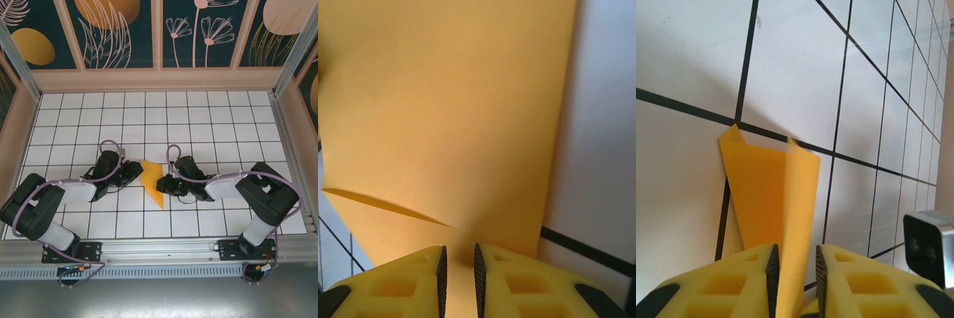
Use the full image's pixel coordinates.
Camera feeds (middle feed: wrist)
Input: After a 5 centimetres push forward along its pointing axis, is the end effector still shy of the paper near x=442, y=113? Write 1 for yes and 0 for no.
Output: 0
